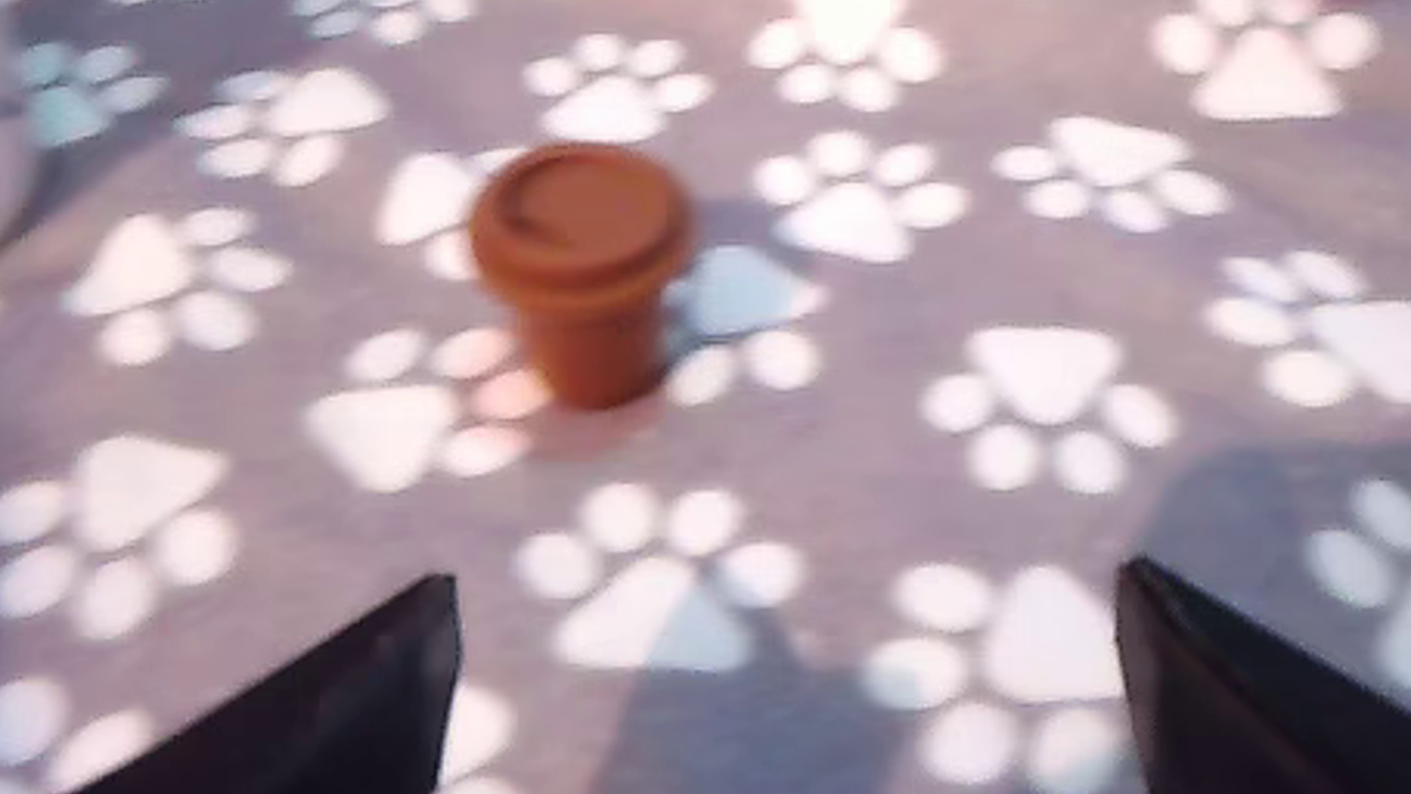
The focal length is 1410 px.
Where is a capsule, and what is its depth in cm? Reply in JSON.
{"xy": [578, 271], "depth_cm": 17.2}
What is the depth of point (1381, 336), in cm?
20.1
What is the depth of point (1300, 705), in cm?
10.0
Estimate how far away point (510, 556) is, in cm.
17.9
